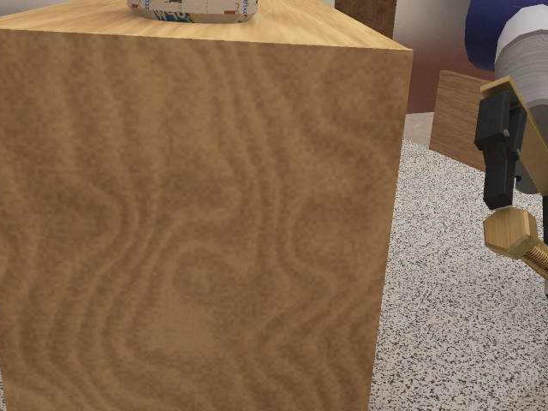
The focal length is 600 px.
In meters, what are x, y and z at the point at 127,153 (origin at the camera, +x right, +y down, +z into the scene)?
(-0.071, -0.025, 0.296)

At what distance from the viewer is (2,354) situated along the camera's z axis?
336 millimetres

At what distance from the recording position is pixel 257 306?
33.0 centimetres

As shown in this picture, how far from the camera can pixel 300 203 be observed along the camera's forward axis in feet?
1.01

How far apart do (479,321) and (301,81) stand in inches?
17.16

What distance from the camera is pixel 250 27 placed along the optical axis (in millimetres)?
342

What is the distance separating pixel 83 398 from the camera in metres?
0.35

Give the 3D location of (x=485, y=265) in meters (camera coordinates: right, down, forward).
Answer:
(0.267, 0.075, 0.750)

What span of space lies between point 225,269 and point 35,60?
0.14 metres

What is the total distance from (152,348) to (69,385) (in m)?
0.05

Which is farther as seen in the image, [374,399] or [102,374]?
[374,399]

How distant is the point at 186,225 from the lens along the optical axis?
1.020ft

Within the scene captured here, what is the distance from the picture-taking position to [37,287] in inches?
12.64

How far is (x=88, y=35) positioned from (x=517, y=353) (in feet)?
1.61

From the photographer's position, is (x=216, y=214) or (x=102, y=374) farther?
(x=102, y=374)

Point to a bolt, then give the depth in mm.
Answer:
(521, 241), 309 mm

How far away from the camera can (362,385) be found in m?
0.35

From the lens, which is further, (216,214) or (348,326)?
(348,326)
